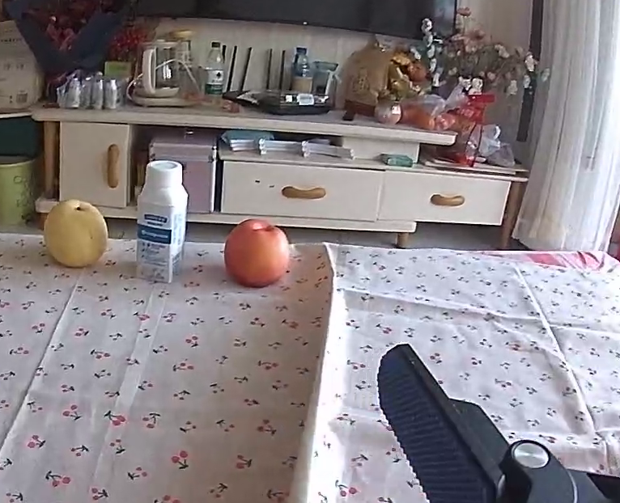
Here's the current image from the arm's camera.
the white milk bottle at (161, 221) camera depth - 20.7in.
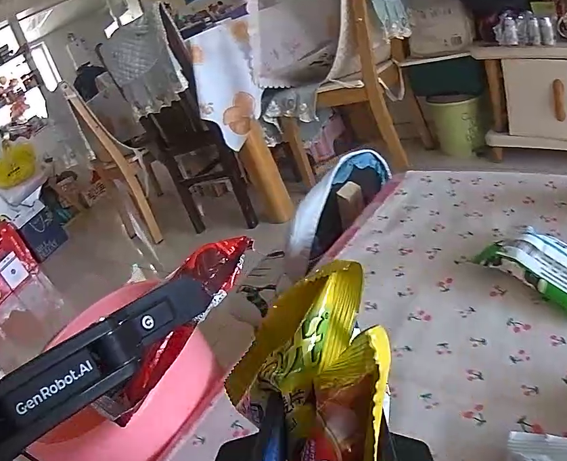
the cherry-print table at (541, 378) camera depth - 8.5in.
